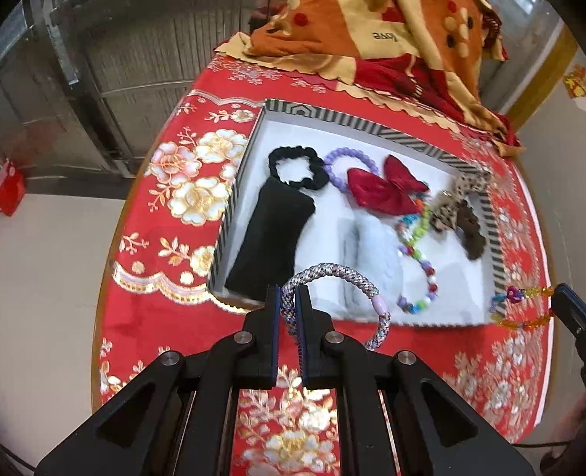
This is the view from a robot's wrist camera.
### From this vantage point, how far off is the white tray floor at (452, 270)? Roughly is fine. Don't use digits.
Nine inches.

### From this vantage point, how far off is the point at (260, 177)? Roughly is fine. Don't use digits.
Ten inches.

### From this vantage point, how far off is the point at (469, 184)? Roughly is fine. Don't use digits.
Ten inches.

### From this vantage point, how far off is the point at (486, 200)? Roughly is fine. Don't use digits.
Ten inches.

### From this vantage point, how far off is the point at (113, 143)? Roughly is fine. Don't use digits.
Thirty-four inches.

